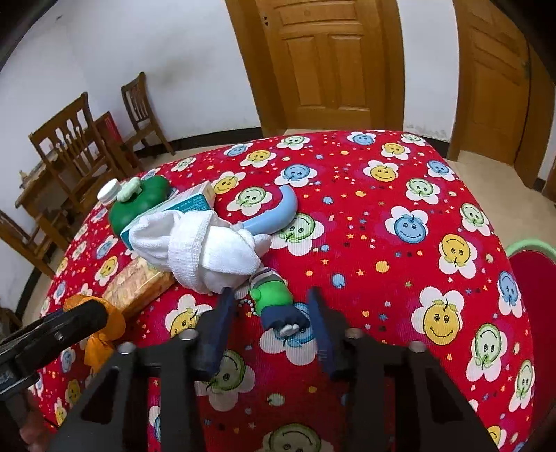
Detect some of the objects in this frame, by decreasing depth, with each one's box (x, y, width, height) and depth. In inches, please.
1. wooden chair: [121, 72, 54, 83], 56.5 in
2. wooden chair: [95, 112, 50, 60], 38.0 in
3. white bottle cap: [97, 178, 24, 29], 8.9 in
4. teal and white box: [121, 181, 94, 70], 6.3 in
5. blue curved handle: [243, 185, 55, 50], 5.9 in
6. packaged biscuit: [102, 257, 73, 62], 5.2 in
7. wooden table: [37, 131, 505, 321], 5.2 in
8. green toy figure: [249, 267, 61, 70], 4.3 in

